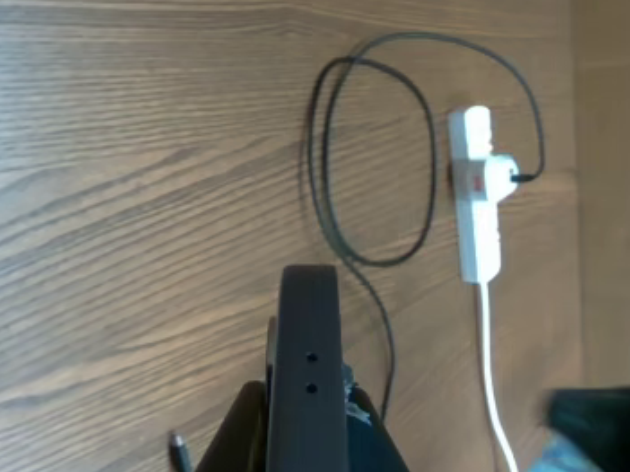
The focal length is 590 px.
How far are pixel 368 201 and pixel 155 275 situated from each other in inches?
9.48

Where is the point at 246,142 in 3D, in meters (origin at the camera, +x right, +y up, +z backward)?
(-0.053, 0.073, -0.450)

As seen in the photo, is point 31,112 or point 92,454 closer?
point 31,112

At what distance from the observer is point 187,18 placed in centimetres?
40.4

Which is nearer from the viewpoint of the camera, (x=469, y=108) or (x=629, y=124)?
(x=469, y=108)

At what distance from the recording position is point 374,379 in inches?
23.24

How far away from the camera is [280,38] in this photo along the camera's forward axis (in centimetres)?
47.0

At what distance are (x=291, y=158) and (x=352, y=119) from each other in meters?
0.089

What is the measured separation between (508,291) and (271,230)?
0.456 meters

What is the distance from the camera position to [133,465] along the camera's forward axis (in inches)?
15.63

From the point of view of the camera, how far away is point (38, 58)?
1.089ft

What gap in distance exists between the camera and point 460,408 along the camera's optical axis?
28.60 inches

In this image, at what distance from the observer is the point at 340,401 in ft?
0.274

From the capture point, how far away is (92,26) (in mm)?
355

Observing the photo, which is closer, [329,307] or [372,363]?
[329,307]

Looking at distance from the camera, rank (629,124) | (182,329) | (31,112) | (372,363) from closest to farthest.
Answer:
(31,112) < (182,329) < (372,363) < (629,124)

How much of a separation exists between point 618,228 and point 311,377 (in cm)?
101.1

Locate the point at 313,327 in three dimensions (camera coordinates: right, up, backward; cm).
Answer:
(0.0, -1.5, -9.4)

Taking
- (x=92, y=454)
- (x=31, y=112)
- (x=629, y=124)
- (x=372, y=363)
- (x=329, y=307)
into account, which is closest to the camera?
(x=329, y=307)

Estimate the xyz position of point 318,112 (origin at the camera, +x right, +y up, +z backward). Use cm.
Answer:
(0.3, 10.9, -50.8)

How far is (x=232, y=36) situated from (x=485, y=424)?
0.600 metres

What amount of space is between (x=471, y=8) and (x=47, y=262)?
0.570 m

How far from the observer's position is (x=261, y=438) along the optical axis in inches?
2.97
